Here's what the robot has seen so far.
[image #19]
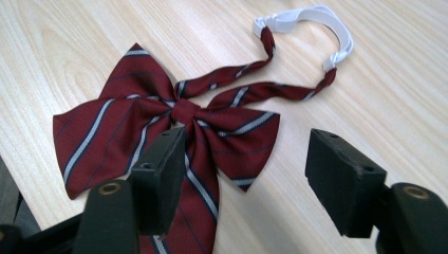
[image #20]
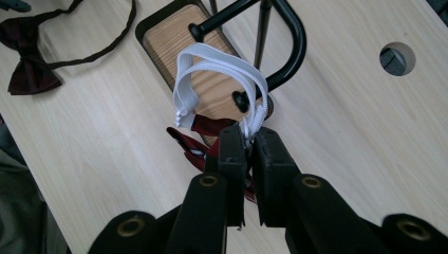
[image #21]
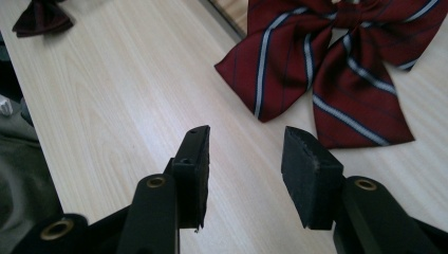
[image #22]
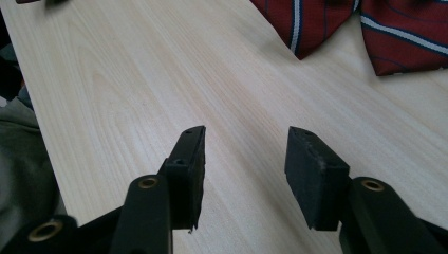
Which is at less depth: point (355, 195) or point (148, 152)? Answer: point (355, 195)
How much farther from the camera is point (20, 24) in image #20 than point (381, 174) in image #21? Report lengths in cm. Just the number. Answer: 15.1
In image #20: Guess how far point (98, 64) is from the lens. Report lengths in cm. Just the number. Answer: 33.0
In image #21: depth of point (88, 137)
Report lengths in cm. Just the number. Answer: 23.3
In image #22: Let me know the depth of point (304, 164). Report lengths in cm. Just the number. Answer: 8.1
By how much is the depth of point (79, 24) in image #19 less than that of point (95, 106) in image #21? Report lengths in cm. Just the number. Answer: 5.1
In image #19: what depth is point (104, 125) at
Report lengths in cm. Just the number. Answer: 15.3
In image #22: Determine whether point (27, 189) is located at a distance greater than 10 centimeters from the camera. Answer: yes
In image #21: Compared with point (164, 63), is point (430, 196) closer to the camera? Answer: yes
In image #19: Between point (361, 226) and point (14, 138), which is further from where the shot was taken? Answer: point (14, 138)
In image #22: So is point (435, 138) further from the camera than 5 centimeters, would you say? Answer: yes
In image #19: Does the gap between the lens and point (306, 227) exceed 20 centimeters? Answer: no
